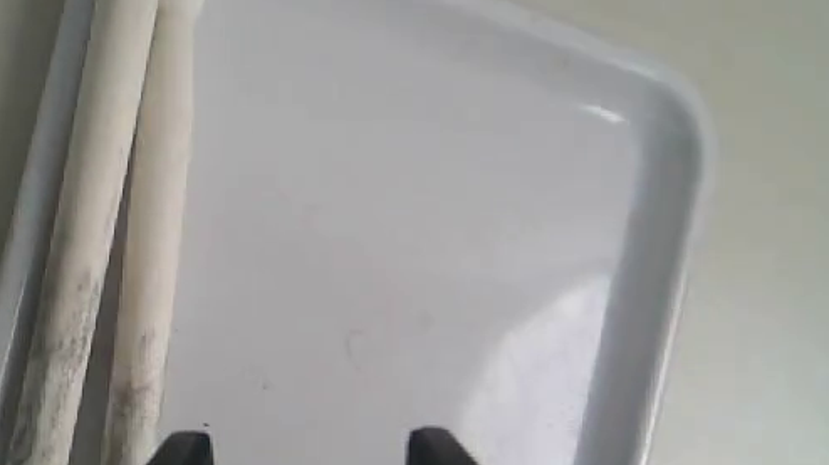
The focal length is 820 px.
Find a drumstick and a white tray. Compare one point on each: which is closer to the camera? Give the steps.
Drumstick: at (165, 118), depth ≈ 20.4 cm
White tray: at (445, 185), depth ≈ 22.9 cm
Comparison: 20.4 < 22.9
Closer: drumstick
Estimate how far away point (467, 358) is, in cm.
23.4
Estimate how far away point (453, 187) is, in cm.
23.0
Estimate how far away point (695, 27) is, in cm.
25.2
